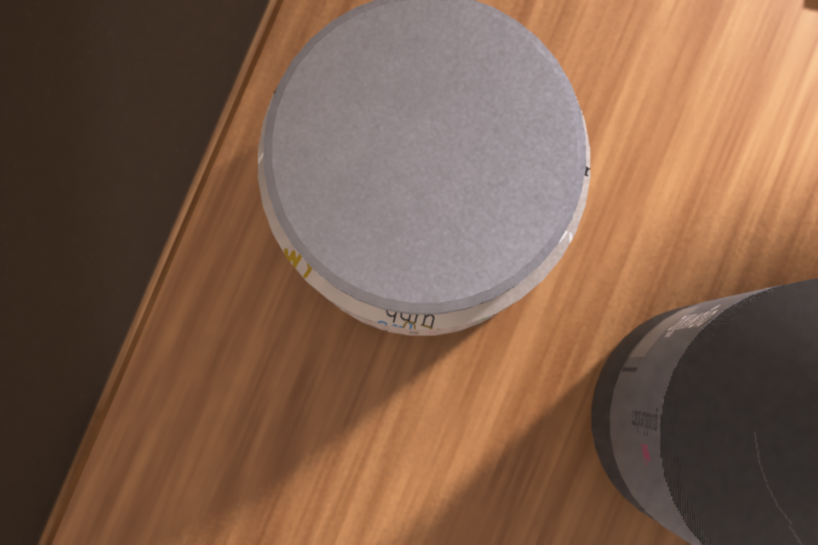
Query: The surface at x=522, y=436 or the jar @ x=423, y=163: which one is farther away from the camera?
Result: the surface at x=522, y=436
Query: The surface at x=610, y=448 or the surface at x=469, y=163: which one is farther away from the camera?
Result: the surface at x=610, y=448
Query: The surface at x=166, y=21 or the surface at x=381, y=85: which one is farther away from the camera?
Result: the surface at x=166, y=21
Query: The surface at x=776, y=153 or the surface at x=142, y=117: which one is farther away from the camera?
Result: the surface at x=142, y=117
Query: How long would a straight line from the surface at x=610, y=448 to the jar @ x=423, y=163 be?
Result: approx. 0.099 metres
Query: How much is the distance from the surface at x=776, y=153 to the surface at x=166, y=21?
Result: approx. 0.690 metres
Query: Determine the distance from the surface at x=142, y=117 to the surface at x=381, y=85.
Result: approx. 0.788 metres
